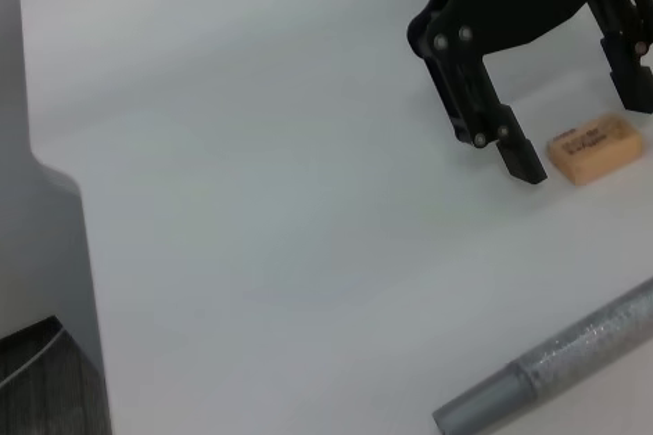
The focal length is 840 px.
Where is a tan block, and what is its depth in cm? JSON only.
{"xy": [595, 146], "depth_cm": 34.4}
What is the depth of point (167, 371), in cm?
33.0
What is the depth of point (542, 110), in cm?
38.5
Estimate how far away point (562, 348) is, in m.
0.28
